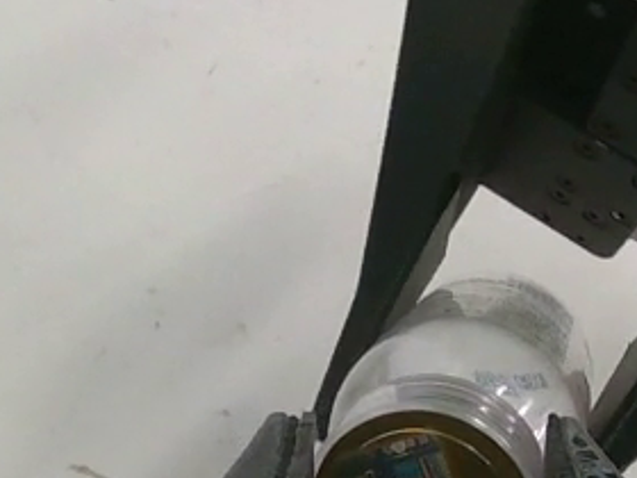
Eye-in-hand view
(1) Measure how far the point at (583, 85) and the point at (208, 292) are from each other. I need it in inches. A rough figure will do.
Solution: 10 inches.
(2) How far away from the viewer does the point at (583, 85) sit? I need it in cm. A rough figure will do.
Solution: 18 centimeters.
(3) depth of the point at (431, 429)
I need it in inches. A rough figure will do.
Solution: 5 inches.
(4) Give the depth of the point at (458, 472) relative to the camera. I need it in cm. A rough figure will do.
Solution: 14 centimeters.
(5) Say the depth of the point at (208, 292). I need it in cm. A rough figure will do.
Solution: 39 centimeters.
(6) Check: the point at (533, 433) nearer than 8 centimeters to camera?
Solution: No.
